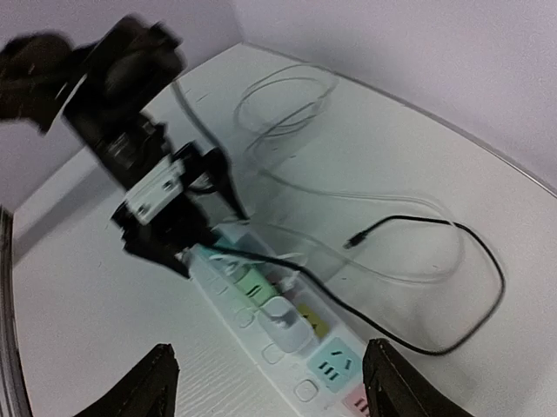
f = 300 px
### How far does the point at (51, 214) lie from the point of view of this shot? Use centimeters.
47.5 cm

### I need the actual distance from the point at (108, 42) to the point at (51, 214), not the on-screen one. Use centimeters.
44.9 cm

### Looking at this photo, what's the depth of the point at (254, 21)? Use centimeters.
59.8 cm

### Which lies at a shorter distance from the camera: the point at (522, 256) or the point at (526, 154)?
the point at (522, 256)

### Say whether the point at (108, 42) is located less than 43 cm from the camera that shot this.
yes

